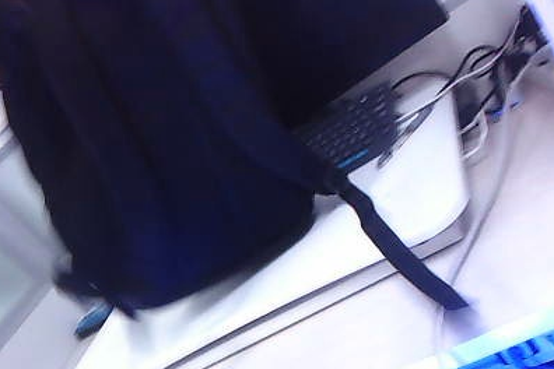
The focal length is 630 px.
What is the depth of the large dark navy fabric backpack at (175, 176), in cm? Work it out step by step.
Actual span ≈ 31.7 cm
Opposite edges: (72, 255), (269, 106)
Span in the image = √((269 - 72)² + (255 - 106)²) = 247 px
Depth = focal length × actual span / span in the image = 630 × 31.7 / 247 = 80.9 cm
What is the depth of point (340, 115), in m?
1.032
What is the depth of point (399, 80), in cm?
107.2
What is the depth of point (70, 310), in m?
1.464
